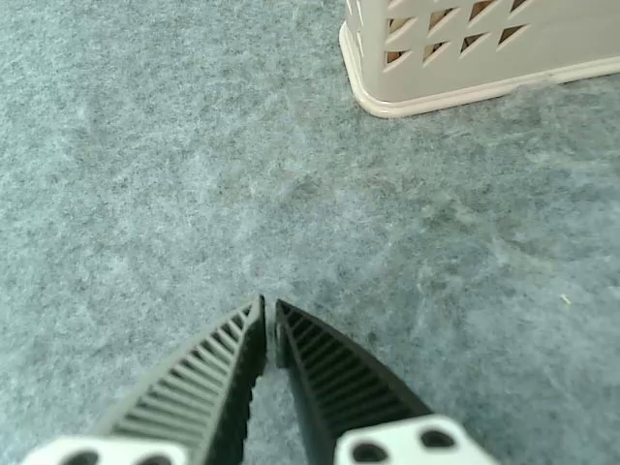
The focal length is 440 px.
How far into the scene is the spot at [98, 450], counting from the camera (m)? 0.068 m
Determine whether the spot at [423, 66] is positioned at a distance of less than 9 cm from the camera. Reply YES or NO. NO
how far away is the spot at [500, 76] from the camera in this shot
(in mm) 173 mm
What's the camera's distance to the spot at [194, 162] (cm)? 18.3 cm
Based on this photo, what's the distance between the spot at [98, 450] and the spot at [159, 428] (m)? 0.014 m
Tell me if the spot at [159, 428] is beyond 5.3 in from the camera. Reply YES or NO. NO
